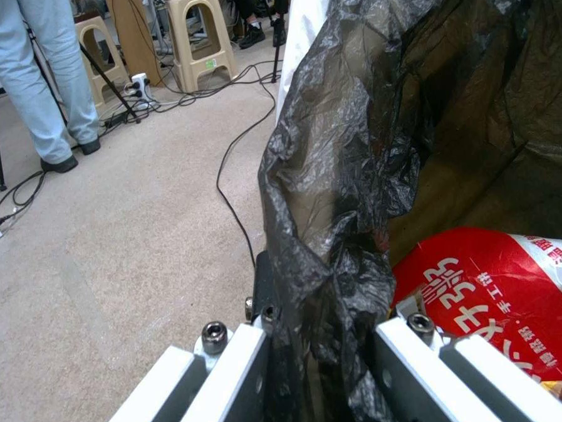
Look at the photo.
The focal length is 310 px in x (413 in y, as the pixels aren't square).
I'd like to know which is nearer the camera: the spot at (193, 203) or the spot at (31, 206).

spot at (193, 203)

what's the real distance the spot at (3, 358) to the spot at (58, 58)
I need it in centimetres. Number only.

103.5

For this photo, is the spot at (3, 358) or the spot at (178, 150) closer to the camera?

spot at (3, 358)

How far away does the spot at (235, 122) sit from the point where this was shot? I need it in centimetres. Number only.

138.2

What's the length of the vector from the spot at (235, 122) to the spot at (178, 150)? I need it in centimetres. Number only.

27.1

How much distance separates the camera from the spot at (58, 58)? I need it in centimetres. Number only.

131.1

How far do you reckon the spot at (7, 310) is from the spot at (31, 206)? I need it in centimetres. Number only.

50.9

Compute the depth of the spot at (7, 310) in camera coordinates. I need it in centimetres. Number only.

79.8

